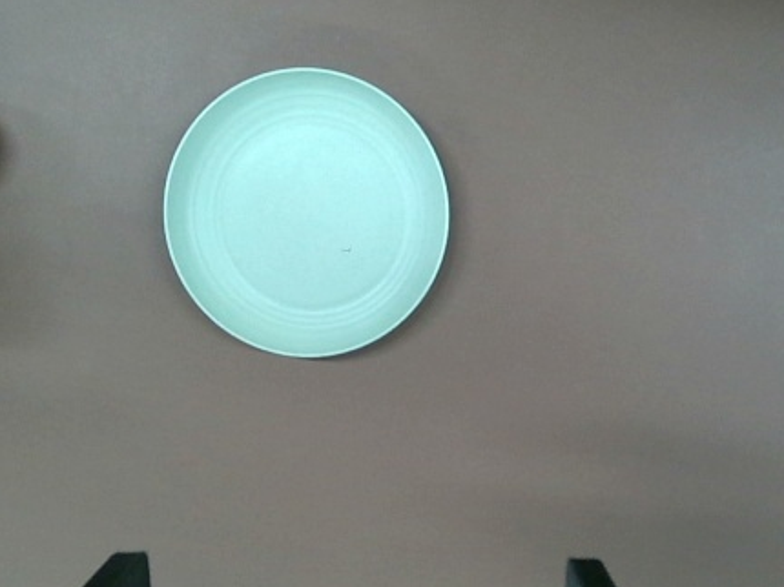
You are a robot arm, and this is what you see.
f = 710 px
Input: 66 cm forward along the gripper axis — would that still leave it short of the green plate located at column 307, row 190?
Output: No
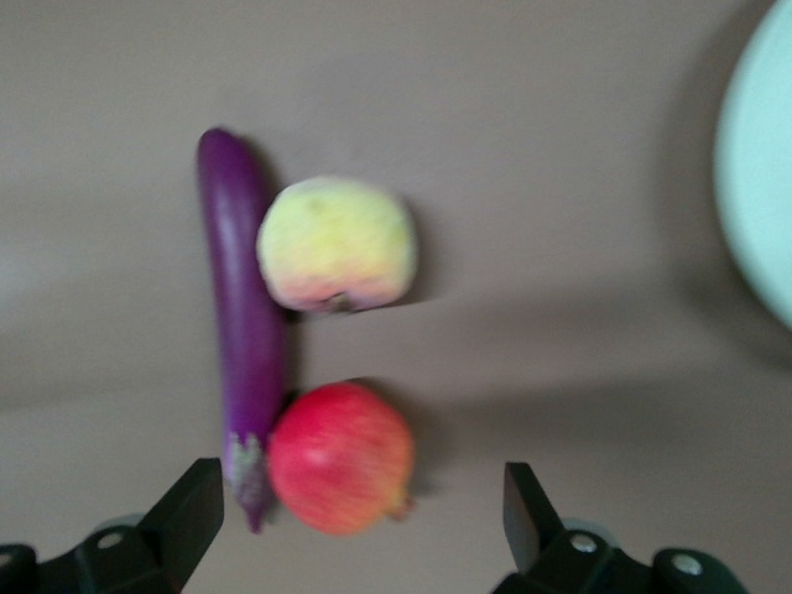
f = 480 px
Input: 4 cm forward along the gripper axis — would that still leave it short of the green plate located at column 755, row 126?
Output: Yes
